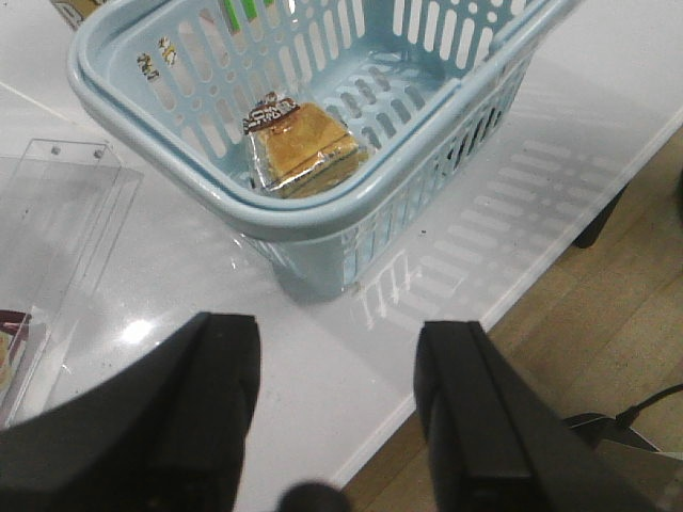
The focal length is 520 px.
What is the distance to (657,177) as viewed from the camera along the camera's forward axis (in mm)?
1358

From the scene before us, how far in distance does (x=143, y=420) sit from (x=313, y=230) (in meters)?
0.18

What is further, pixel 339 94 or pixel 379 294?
pixel 339 94

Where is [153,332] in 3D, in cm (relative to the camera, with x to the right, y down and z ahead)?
(-15.4, 8.1, 42.8)

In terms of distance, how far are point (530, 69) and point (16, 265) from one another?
1.709 feet

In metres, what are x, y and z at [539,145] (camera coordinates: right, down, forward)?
(0.182, -0.080, 0.485)

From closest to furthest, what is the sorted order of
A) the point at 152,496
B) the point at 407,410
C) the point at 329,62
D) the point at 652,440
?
the point at 152,496
the point at 407,410
the point at 329,62
the point at 652,440

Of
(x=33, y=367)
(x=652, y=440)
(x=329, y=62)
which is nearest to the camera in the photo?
(x=33, y=367)

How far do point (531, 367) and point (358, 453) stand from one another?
2.965 ft

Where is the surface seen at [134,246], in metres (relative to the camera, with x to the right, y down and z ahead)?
(-0.185, 0.013, 0.470)

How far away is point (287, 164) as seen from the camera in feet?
1.41

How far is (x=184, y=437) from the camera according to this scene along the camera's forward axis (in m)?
0.08

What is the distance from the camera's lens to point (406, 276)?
1.422ft

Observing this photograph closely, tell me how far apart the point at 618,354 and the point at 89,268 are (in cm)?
110.8

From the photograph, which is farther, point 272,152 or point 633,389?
point 633,389

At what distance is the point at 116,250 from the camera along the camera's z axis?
47.0 cm

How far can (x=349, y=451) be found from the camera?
373 mm

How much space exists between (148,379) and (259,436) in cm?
32.4

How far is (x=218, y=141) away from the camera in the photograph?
0.47 meters

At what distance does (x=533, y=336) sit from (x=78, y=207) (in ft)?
3.33

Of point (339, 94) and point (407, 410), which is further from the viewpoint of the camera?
point (339, 94)

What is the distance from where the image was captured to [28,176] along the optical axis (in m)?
0.52

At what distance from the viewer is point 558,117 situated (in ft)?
1.63
